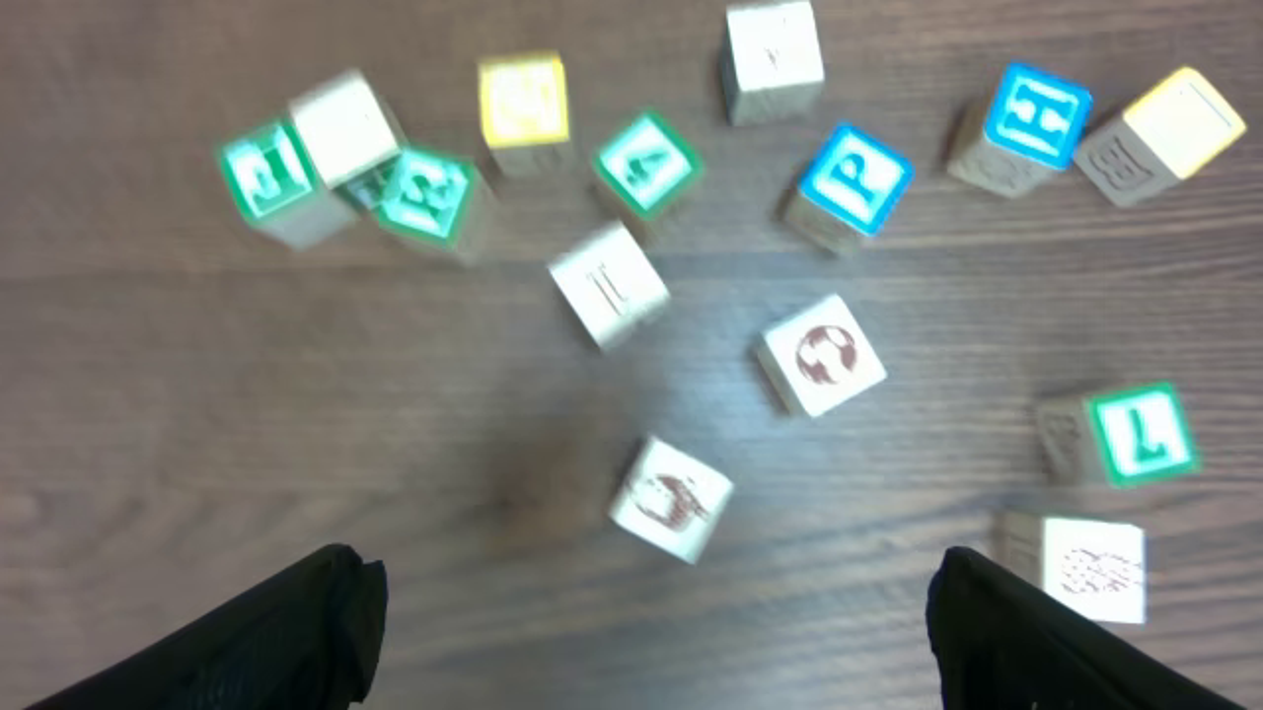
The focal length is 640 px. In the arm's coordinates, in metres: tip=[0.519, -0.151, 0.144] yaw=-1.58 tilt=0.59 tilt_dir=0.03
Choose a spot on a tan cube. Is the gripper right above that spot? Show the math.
Tan cube: pixel (1092, 570)
Going straight down, the gripper lands at: (638, 506)
Gap right in the image ≈ 0.145 m
Gap up in the image ≈ -0.019 m
Image right, in the arm's axes = (cos(yaw), sin(yaw)) = (cos(-1.58), sin(-1.58)) = (-0.009, -1.000)
Image up, in the arm's axes = (-sin(yaw), cos(yaw)) = (1.000, -0.009)
Move = gap right × image right + gap up × image up = 0.145 × (-0.009, -1.000) + (-0.019) × (1.000, -0.009) = (-0.020, -0.145) m
Target = tip + move = (0.519, -0.151) + (-0.020, -0.145) = (0.499, -0.296) m
Distance to move = √((-0.020)² + (-0.145)²) = 0.146 m
Lined up (within 0.02 m)? 0.146 ≥ 0.02, so no
